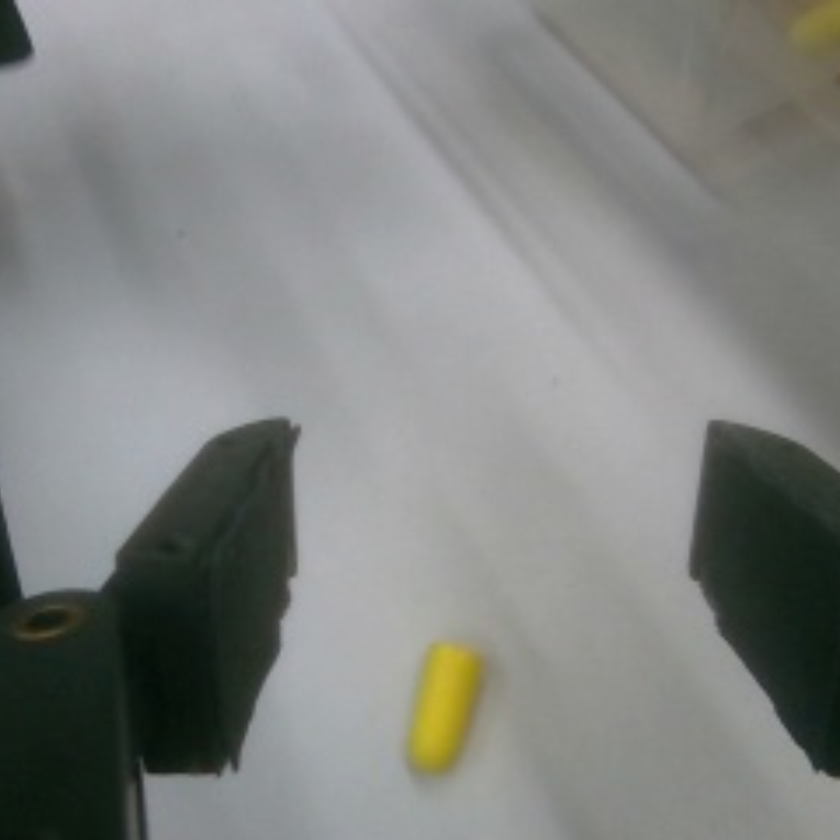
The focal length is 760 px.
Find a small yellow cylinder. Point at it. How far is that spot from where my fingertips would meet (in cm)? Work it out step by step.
Where the fingertips would meet: at (485, 464), depth ≈ 11.2 cm
Small yellow cylinder: at (449, 666), depth ≈ 15.5 cm
Ahead = object depth - fingertip depth = 15.5 - 11.2 = 4.3 cm
Right of the fingertips ≈ -0.4 cm
Down from the fingertips ≈ 4.4 cm
Total distance = √(ahead² + right² + down²) = √(4.3² + (-0.4)² + 4.4²) = 6.2 cm
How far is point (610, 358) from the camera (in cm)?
20.0
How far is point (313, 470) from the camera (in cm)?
19.4
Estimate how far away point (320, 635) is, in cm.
17.4
